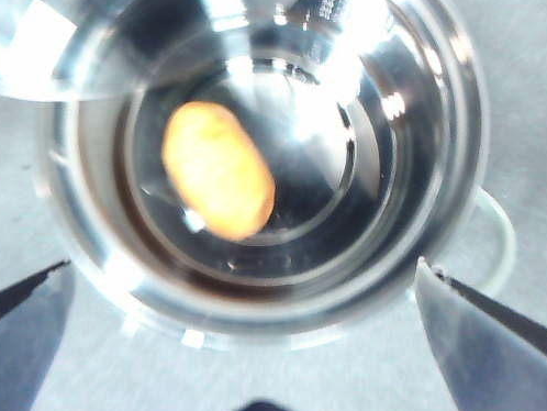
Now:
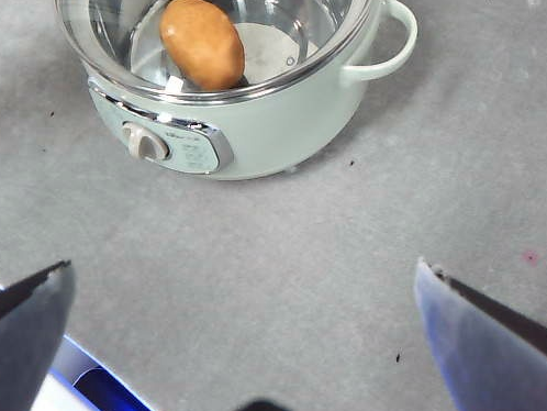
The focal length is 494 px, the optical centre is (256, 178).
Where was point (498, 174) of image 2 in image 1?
hidden
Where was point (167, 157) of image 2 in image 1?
hidden
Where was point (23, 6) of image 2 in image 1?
out of view
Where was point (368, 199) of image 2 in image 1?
[397, 351]
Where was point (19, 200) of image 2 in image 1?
out of view
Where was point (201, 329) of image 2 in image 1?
out of view
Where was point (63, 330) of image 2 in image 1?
on the gripper
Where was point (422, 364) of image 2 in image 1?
out of view
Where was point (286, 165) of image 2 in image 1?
hidden
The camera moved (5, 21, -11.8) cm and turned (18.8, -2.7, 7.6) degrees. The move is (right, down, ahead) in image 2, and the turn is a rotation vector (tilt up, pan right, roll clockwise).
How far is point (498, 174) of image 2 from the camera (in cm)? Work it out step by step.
Match in image 1: hidden, so can't triangulate
Depth by eye ~ 42.4 cm
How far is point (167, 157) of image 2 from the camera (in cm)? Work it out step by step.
Match in image 1: hidden, so can't triangulate
Depth by eye ~ 38.3 cm
